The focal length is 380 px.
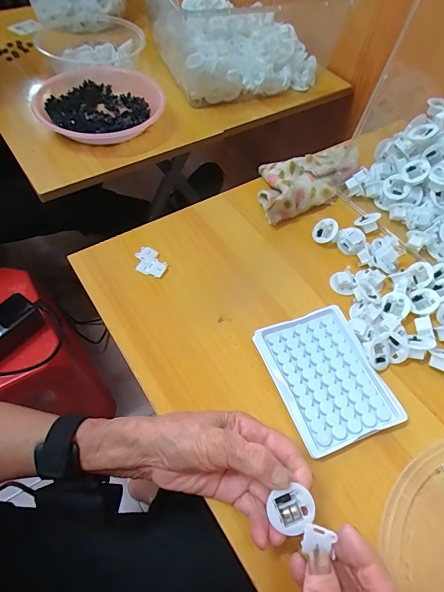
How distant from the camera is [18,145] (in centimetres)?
51.6

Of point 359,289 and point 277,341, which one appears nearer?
point 277,341

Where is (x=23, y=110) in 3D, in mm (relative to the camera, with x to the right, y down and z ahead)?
(-260, -244, 500)

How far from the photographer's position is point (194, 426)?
280mm

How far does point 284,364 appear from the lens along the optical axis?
0.37m

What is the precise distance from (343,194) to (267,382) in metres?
0.29

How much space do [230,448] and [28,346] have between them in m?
0.44

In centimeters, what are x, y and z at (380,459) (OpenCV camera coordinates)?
(14.1, 14.6, 34.1)

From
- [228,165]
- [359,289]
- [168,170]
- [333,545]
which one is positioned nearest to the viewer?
[333,545]

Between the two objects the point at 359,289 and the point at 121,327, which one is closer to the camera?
the point at 121,327

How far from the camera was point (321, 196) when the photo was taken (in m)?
0.49

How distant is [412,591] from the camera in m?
0.28

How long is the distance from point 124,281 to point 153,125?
0.25 m

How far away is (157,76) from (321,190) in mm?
354

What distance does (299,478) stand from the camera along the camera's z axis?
27.8cm

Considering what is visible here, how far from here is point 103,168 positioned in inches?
19.36

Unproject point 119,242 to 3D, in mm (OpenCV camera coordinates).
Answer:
(-118, -62, 439)

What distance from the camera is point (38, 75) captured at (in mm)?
544

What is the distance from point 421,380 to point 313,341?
0.11 meters

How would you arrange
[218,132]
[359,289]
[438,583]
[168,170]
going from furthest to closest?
[168,170], [218,132], [359,289], [438,583]

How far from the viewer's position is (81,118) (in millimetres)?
514

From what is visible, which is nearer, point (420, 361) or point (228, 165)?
point (420, 361)

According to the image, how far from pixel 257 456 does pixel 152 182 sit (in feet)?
2.08
